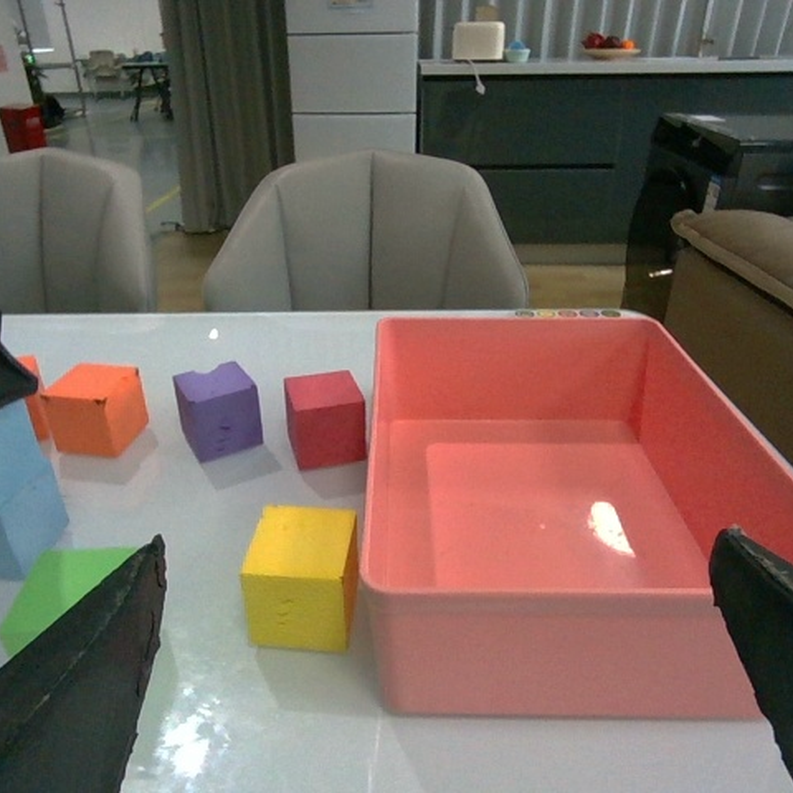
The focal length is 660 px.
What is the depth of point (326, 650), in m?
0.40
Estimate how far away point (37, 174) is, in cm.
104.5
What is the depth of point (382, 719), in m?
0.36
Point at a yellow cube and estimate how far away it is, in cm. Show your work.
Pixel: (299, 565)
Opposite edges: (295, 647), (303, 507)
Apparent size = √((303 - 295)² + (647 - 507)²) = 140 px
Actual size ≈ 8.5 cm
Depth = focal length × actual size / apparent size = 660 × 8.5 / 140 = 40.1 cm
